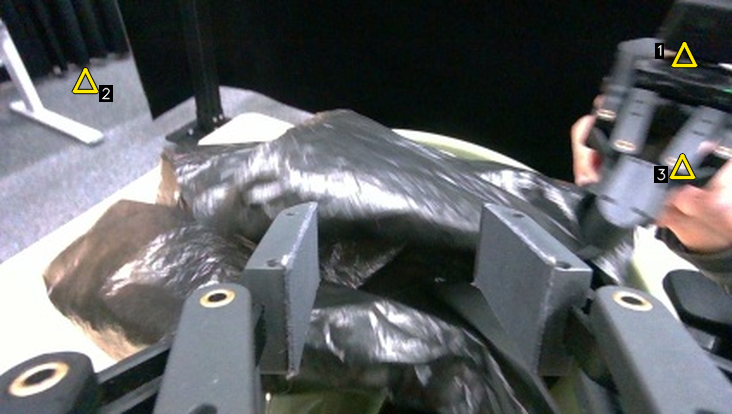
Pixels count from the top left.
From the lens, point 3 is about 156 mm away.
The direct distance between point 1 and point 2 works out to 2522 mm.
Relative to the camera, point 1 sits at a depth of 180 mm.
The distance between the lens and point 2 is 1985 mm.
